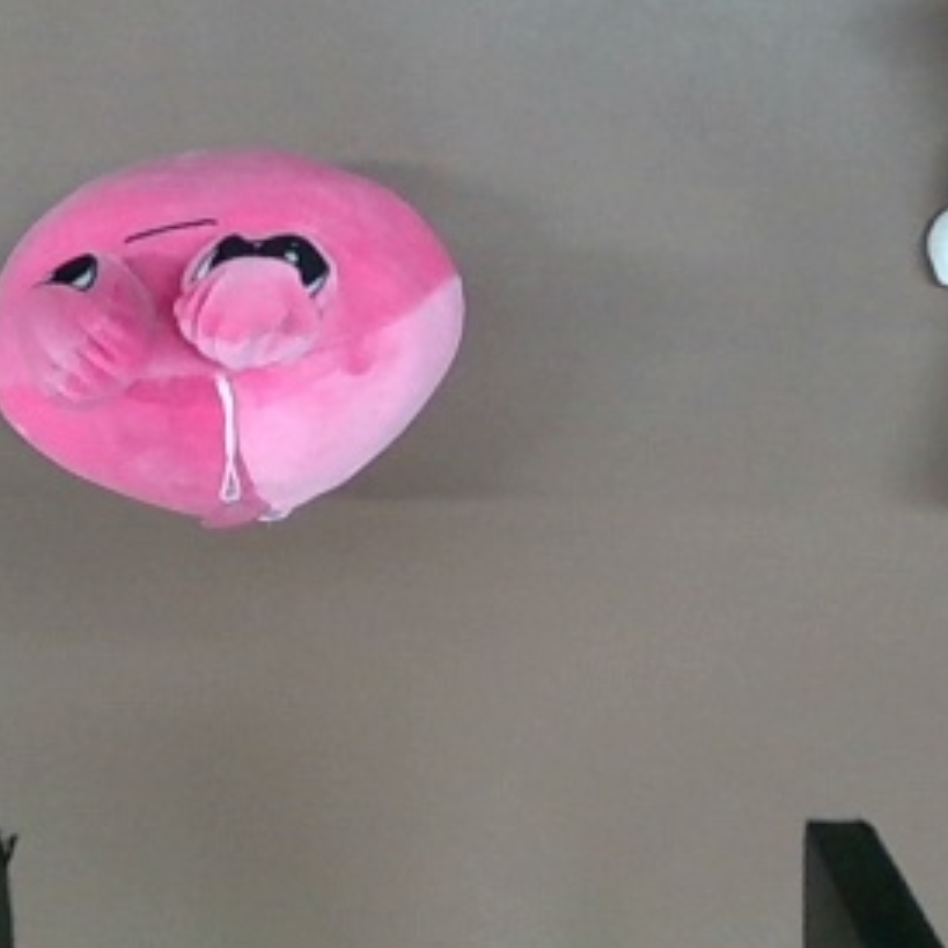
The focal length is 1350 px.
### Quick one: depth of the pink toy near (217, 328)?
Around 42.9 centimeters.

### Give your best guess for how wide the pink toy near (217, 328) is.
Approximately 16.5 centimeters.

